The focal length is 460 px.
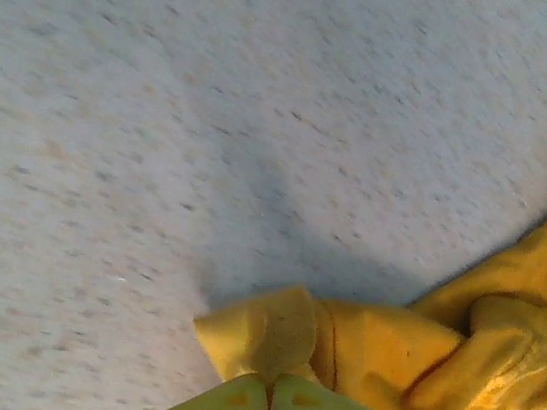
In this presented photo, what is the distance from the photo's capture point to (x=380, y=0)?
8.77 inches

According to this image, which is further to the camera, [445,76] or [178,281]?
[445,76]

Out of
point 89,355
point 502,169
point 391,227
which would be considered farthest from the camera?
point 502,169

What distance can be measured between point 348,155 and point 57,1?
13.6 cm

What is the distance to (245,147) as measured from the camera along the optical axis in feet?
0.657

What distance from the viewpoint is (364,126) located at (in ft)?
0.721

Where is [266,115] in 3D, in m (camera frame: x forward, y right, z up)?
(0.204, -0.003, 0.039)

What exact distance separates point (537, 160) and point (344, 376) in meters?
0.162

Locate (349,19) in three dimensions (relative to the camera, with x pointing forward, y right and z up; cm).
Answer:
(21.8, 3.5, 8.6)

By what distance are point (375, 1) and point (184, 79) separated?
100mm

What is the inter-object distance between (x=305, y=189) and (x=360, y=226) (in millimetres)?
33

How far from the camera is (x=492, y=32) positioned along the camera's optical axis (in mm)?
245

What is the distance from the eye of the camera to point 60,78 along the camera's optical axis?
6.95 inches

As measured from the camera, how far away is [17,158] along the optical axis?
171 millimetres

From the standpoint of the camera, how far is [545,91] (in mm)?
257

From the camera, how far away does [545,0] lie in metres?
0.256

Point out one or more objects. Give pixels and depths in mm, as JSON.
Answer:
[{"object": "orange-yellow t-shirt", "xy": [475, 363], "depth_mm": 201}]

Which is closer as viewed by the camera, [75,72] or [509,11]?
[75,72]
